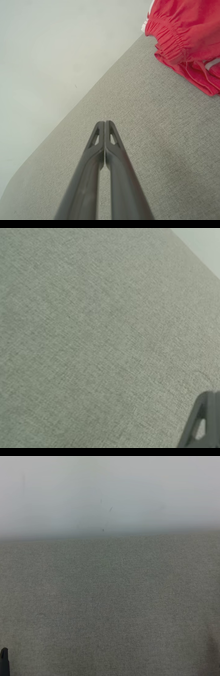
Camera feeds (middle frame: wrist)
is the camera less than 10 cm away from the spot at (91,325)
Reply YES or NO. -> NO
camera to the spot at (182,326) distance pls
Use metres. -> Approximately 0.270 m
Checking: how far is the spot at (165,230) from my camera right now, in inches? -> Approximately 15.8 in
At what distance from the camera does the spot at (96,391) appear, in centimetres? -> Approximately 18.7 cm
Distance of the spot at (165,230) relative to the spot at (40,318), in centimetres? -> Approximately 25.9 cm
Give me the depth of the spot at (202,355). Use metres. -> Approximately 0.259 m
